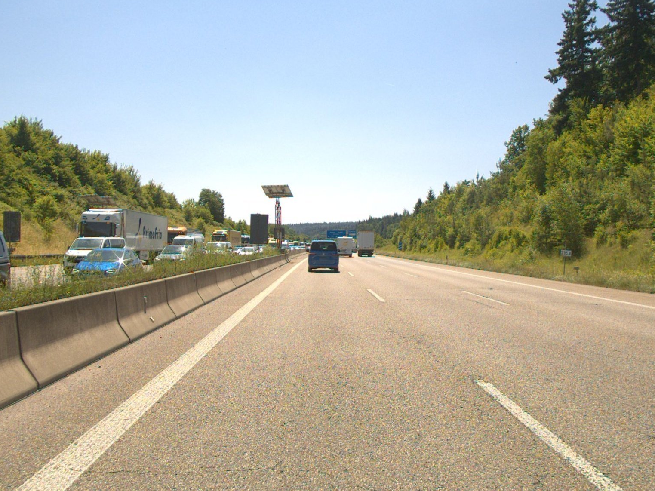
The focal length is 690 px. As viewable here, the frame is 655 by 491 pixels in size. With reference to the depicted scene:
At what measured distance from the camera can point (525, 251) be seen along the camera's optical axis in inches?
2252

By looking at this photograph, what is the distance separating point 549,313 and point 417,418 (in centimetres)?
1095

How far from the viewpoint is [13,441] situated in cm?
524

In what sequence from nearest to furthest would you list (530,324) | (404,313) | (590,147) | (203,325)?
(203,325) < (530,324) < (404,313) < (590,147)

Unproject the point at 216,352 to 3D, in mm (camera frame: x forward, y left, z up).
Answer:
(9794, 1565, -1436)

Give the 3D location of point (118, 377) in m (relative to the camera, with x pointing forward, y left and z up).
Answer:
(7.96, 2.39, -1.44)

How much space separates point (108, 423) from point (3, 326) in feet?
5.92

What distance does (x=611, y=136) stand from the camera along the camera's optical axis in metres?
60.1

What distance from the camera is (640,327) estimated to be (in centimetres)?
1337

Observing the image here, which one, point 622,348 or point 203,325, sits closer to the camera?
point 622,348

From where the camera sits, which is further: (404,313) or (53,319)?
(404,313)

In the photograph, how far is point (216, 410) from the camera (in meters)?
6.35

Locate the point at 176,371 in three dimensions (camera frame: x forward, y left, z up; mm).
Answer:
(8339, 1803, -1438)

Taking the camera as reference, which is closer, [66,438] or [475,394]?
[66,438]

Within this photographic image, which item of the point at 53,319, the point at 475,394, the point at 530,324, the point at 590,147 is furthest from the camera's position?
the point at 590,147

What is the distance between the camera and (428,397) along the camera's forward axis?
6.97 meters

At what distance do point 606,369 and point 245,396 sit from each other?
4.67 meters

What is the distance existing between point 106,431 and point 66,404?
1.21 m

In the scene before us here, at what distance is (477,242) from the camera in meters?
77.2

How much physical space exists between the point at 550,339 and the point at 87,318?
24.2ft

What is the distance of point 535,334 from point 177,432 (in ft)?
26.9

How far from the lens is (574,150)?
71.0 meters

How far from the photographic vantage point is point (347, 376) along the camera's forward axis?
8.02m
